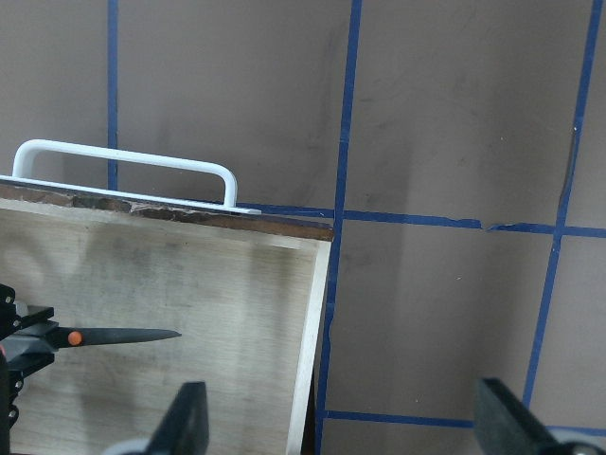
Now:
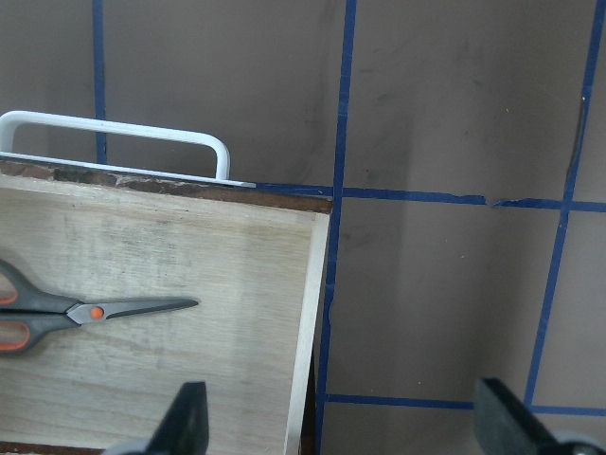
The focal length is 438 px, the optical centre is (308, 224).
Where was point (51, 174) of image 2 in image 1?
[69, 201]
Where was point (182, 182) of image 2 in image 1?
[192, 210]
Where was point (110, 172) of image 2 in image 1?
[124, 199]
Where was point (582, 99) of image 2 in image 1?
[574, 129]
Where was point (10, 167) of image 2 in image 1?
[31, 194]
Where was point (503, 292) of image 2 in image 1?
[498, 313]
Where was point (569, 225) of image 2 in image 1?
[562, 249]
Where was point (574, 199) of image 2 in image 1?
[566, 224]
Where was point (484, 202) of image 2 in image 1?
[479, 226]
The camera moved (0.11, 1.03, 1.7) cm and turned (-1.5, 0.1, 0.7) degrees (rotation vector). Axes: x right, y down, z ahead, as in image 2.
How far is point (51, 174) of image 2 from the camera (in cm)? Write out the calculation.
In image 1: (69, 201)
Lens distortion: small
Corrected for the turn = (69, 201) rotated by (1.5, -0.1, -0.7) degrees = (67, 192)
Parallax in y = 192 - 174 = 18 px
Pixels from centre = 192 - 224 = -32 px
Depth = (focal length * move down - pixels from centre * move ahead) / parallax = (438 * 1.03 - (-32) * 1.7) / 18 = (451.14 - (-54.4)) / 18 = 505.54 / 18 = 28.1 cm
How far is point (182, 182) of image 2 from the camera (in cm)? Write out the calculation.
In image 1: (192, 210)
Lens distortion: small
Corrected for the turn = (192, 210) rotated by (1.5, -0.1, -0.7) degrees = (191, 200)
Parallax in y = 200 - 182 = 18 px
Pixels from centre = 200 - 224 = -24 px
Depth = (focal length * move down - pixels from centre * move ahead) / parallax = (438 * 1.03 - (-24) * 1.7) / 18 = (451.14 - (-40.8)) / 18 = 491.94 / 18 = 27.3 cm
